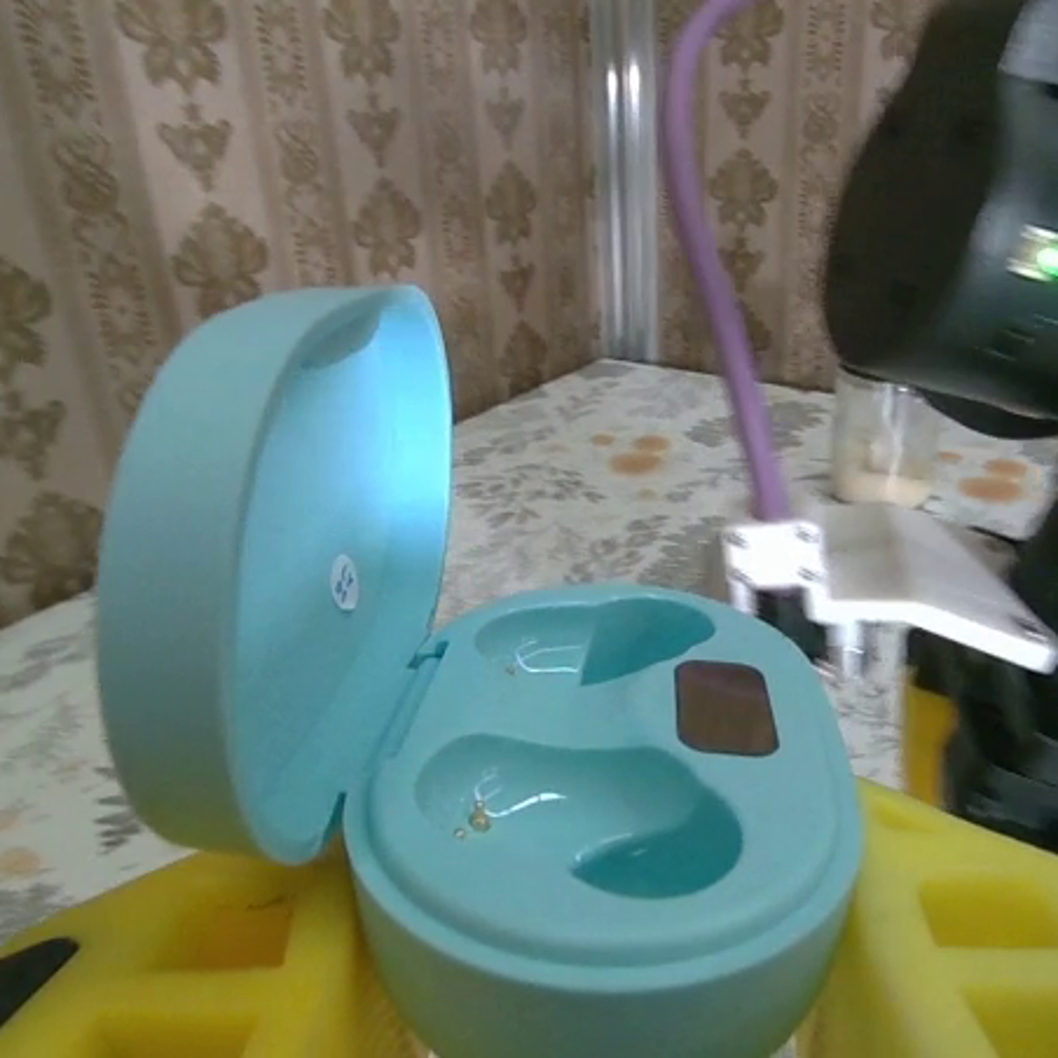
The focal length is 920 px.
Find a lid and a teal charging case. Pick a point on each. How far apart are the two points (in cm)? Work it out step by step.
Lid: at (275, 530), depth ≈ 7.2 cm
Teal charging case: at (581, 787), depth ≈ 7.4 cm
Offset in the image plane ≈ 3.2 cm
Depth offset = 7.4 - 7.2 = 0.2 cm
Straight-line distance = √(offset in the image plane² + depth offset²) = √(3.2² + 0.2²) = 3.2 cm
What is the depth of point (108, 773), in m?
0.38
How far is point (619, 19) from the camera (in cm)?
80.2
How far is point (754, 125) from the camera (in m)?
0.79
